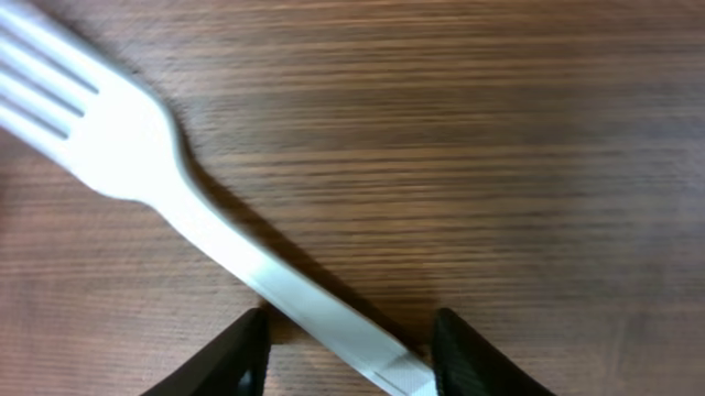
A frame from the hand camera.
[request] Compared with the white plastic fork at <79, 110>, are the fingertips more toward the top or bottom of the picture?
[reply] Bottom.
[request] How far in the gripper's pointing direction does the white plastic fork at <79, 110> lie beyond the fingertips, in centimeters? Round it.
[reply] 2 centimeters.
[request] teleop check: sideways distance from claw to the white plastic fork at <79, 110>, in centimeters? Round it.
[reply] Left: 7 centimeters.
